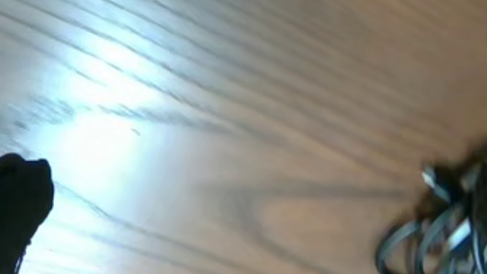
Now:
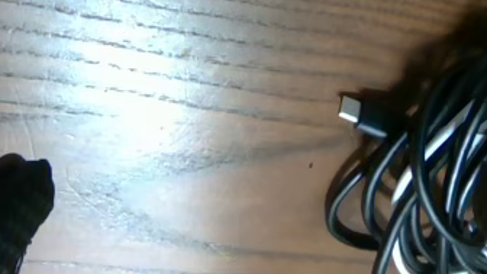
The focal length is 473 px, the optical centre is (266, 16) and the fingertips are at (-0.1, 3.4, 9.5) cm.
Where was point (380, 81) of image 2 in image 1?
[450, 159]
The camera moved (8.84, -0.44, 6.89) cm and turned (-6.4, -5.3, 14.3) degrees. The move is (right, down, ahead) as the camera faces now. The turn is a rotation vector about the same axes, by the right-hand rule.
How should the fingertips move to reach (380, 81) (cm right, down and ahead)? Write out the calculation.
In image 1: (450, 159)
Lens distortion: small
Without the rotation = (450, 159) rotated by (6.4, 5.3, -14.3) degrees = (522, 53)
Shift in x = 522 - 380 = 142 px
Pixels from centre = 522 - 266 = 256 px
Depth = (focal length * move right - pixels from centre * move ahead) / shift = (473 * 8.84 - 256 * 6.89) / 142 = (4181.32 - 1763.84) / 142 = 2417.48 / 142 = 17.0 cm
Right of the camera = (x - centre x) * depth / focal length = (380 - 266) * 17.0 / 473 = 4.1 cm
Down from the camera = (y - centre y) * depth / focal length = (81 - 16) * 17.0 / 473 = 2.3 cm
From the fingertips = (right, down, depth) - fingertips = (4.1, 2.3, 17.0) - (-0.1, 3.4, 9.5) = (4.2, -1.1, 7.5) cm
Is that point where the fingertips would close? no
